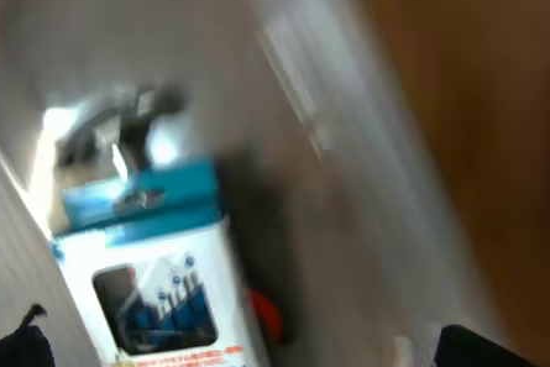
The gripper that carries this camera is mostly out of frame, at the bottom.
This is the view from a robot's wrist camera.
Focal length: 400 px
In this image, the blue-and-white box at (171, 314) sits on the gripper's left.
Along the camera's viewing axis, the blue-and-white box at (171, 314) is 18 centimetres out.
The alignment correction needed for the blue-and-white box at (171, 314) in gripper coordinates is 3 centimetres to the left and 5 centimetres down.
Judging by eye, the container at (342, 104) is 19 centimetres from the camera.
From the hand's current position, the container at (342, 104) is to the right.
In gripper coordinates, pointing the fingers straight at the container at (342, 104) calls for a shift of 5 centimetres to the right and 4 centimetres up.
